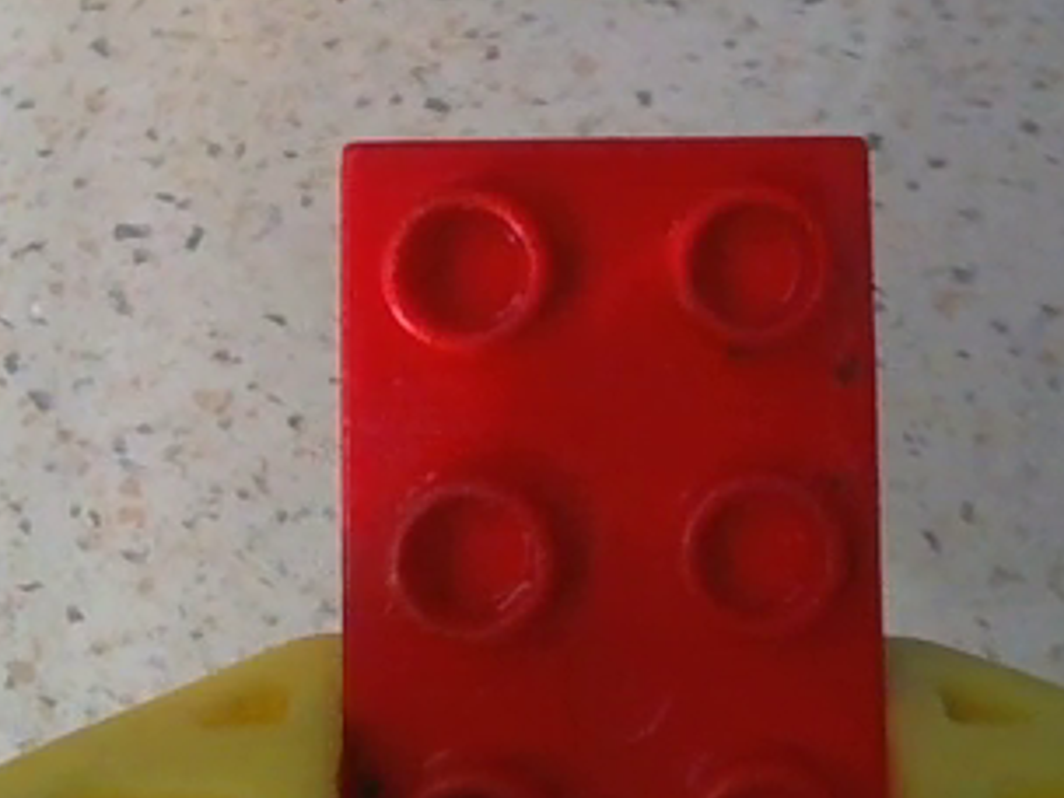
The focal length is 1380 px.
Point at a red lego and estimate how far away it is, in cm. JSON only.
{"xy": [614, 785], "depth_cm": 7.6}
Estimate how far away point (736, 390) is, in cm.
7.8
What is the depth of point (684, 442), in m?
0.078
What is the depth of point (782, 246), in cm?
7.9
